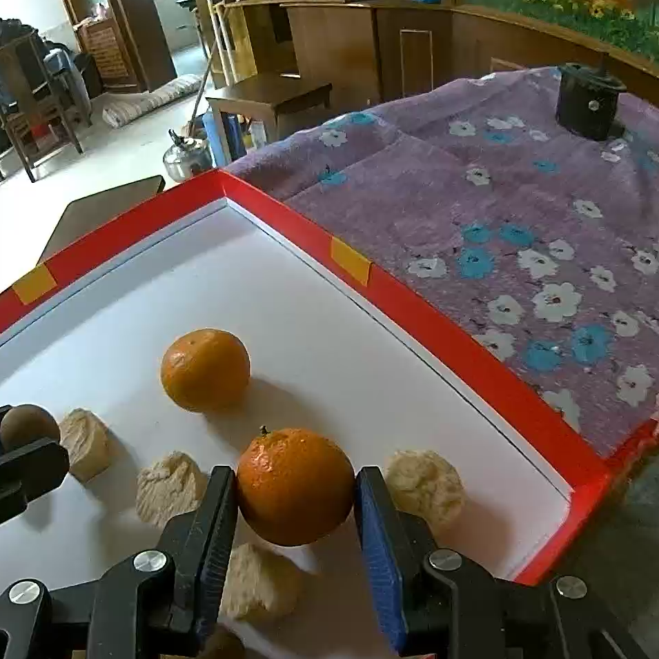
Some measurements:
For the purple flowered cloth @ (562, 248) to get to the orange @ (293, 475), it must be dragged across the image to the left.
Left/right direction to push the red-rimmed white tray @ (351, 357) to the purple flowered cloth @ (562, 248): right.
Along the image's vertical axis, the purple flowered cloth @ (562, 248) is displaced from the red-rimmed white tray @ (351, 357) in this direction: up.
Pushing the orange @ (293, 475) to the purple flowered cloth @ (562, 248) moves it, in depth from the camera, farther
